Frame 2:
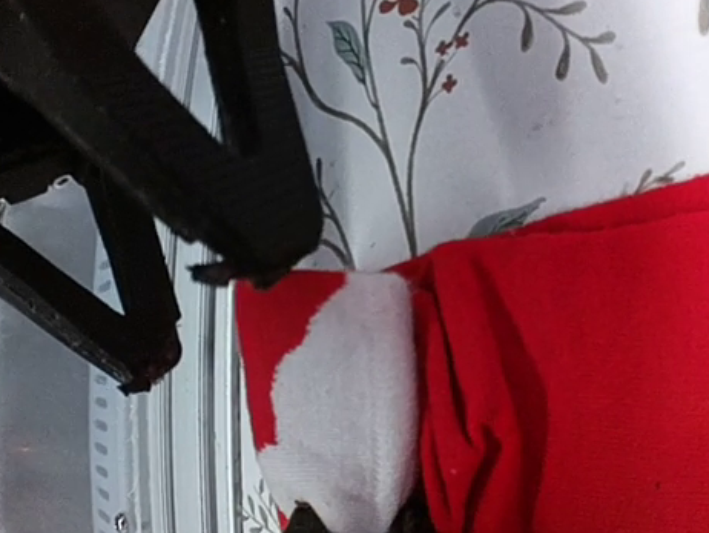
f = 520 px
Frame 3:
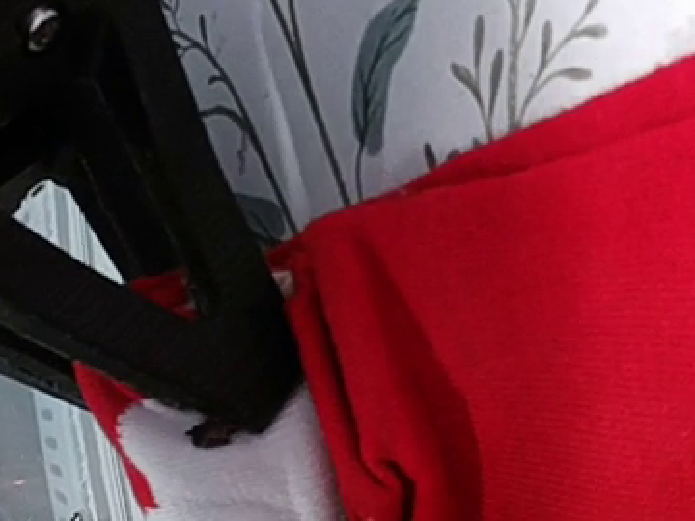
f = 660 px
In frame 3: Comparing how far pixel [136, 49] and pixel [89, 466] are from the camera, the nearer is pixel [136, 49].
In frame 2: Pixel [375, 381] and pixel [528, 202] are 4.5 cm apart.
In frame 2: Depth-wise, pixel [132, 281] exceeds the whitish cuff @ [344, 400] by 2.2 cm.
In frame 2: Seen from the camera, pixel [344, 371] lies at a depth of 8.5 cm.
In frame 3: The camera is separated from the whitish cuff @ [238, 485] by 8.4 cm.
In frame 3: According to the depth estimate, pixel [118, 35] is 9.0 cm from the camera.
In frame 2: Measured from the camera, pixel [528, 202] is 9.6 cm away.
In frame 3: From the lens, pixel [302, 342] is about 9.3 cm away.
